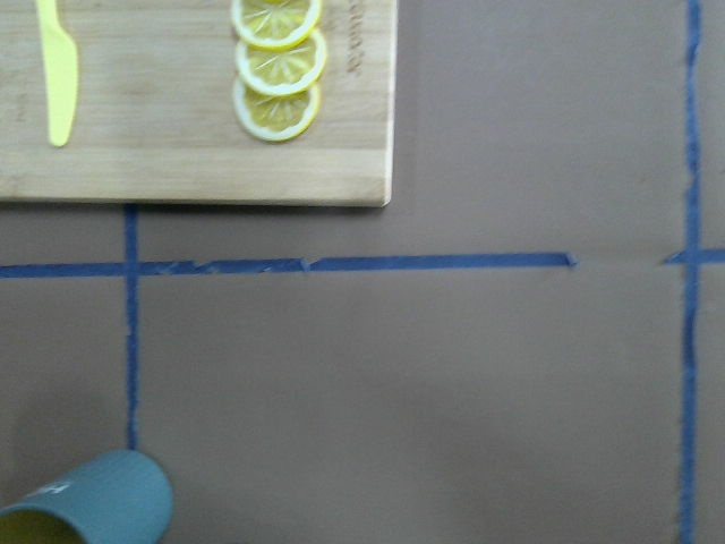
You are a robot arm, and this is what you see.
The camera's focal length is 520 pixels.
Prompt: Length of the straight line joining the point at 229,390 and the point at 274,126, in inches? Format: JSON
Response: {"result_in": 7.6}

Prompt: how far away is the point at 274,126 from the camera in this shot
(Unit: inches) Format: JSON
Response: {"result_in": 14.4}

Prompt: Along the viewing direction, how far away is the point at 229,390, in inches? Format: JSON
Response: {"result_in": 15.2}

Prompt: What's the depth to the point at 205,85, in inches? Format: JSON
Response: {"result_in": 14.3}

